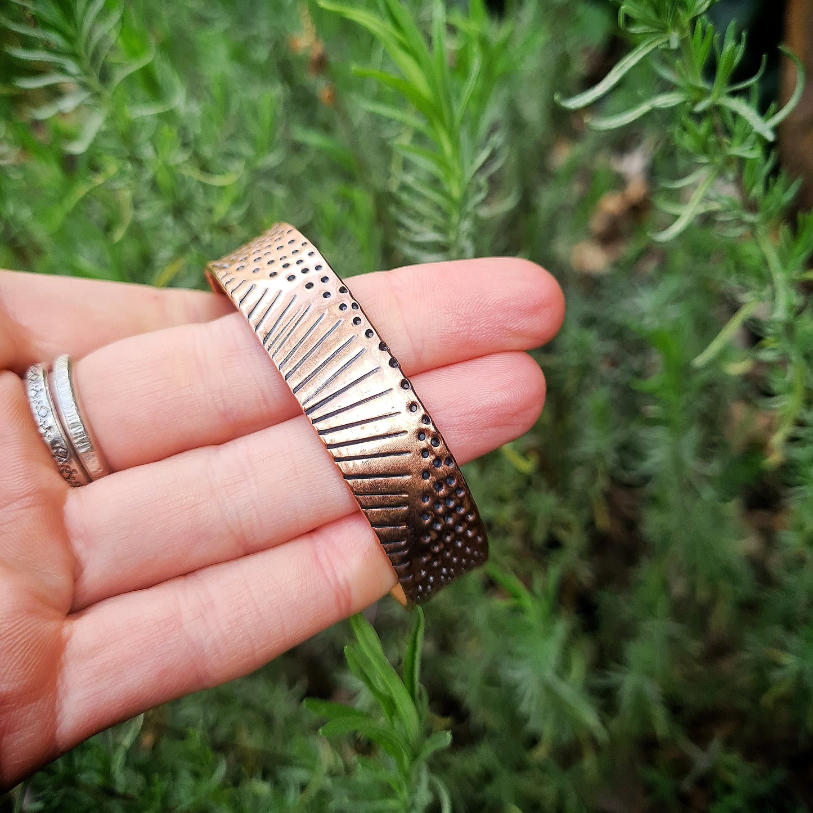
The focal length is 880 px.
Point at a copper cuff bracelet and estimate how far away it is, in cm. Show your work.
Position in the image: (359, 408)
Opposite edges: (255, 239), (460, 574)
Span in the image = sqrt((460 - 255)^2 + (574 - 239)^2) = 393 px
Real span: about 6.0 cm
Distance from the camera = focal length * real span / span in the image = 880 * 6.0 / 393 = 13.4 cm
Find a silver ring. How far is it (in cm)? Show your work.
Position in the image: (75, 420)
Opposite edges: (54, 362), (98, 479)
Span in the image = sqrt((98 - 54)^2 + (479 - 362)^2) = 125 px
Real span: about 2.0 cm
Distance from the camera = focal length * real span / span in the image = 880 * 2.0 / 125 = 14.1 cm
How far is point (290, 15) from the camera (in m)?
0.182
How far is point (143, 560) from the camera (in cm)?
13.8
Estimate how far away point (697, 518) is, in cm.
16.0
